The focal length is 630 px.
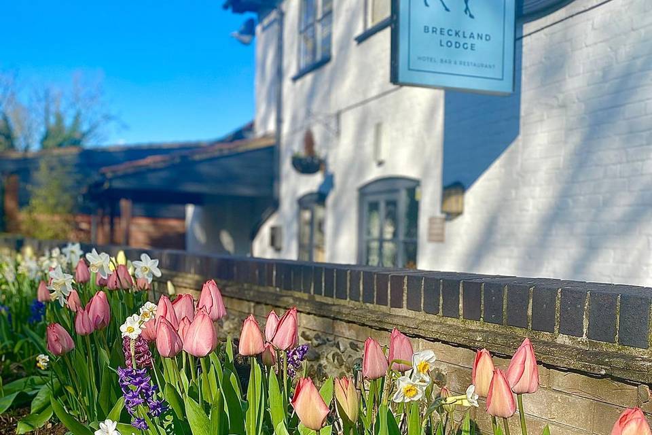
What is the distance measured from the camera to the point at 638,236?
14.2 feet

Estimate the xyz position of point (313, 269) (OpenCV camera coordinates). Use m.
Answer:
(-0.07, 0.28, 3.39)

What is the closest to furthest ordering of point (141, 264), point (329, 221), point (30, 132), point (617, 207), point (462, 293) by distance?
point (462, 293) → point (141, 264) → point (617, 207) → point (329, 221) → point (30, 132)

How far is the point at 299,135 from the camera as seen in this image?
10.0 metres

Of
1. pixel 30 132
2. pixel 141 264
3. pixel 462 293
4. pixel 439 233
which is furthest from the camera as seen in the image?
pixel 30 132

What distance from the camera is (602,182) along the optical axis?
4.63 meters

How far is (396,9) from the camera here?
15.6 feet

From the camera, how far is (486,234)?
5801 mm

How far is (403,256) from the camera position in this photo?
23.5ft

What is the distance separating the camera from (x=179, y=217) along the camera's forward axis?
18297mm

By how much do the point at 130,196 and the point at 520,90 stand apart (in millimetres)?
8457

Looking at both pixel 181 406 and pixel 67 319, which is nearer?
pixel 181 406

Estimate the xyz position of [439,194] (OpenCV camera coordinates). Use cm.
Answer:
(117, -24, 649)

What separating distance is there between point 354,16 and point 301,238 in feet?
11.3

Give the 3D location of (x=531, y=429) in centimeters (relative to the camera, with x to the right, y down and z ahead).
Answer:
(74, 76, 228)

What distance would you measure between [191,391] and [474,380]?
107 cm

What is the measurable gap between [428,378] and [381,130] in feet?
19.3

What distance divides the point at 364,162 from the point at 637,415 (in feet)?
21.5

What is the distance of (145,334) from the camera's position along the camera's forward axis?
243cm

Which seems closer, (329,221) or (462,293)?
(462,293)

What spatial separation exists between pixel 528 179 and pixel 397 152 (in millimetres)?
2172

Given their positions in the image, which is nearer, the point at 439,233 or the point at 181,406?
the point at 181,406

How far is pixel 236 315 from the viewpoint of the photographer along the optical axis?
13.2 ft
